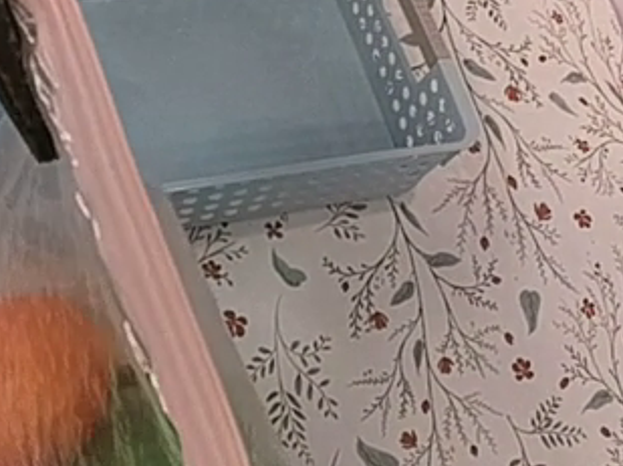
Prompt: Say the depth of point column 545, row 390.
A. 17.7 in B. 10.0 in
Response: A.

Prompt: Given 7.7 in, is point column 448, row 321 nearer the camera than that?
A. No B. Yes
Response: A.

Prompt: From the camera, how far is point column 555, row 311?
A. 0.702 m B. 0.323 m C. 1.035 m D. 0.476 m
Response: D.

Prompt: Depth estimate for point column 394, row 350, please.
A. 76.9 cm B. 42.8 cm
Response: B.

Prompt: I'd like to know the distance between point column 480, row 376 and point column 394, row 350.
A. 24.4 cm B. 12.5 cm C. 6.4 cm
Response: C.

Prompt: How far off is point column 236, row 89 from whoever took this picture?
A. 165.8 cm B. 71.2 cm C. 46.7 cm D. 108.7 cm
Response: C.

